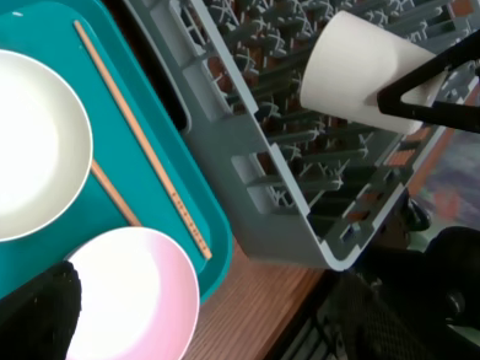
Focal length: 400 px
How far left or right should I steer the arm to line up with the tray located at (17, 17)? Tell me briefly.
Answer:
14.9 cm left.
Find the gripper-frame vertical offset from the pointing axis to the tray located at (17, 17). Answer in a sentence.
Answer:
Go 2.3 cm up.
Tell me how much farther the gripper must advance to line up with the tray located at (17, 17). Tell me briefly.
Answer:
24.5 cm or so.
